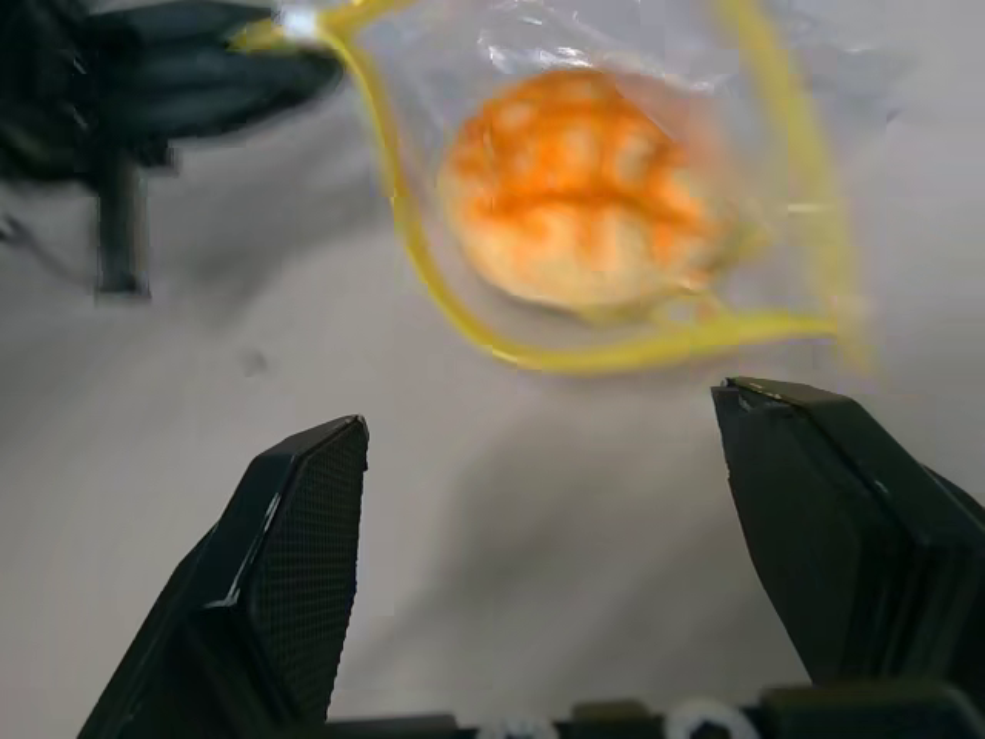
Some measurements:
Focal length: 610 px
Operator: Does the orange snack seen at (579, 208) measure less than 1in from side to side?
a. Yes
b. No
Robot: b.
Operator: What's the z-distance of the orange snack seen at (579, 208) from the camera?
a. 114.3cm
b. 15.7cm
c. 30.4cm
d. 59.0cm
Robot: b.
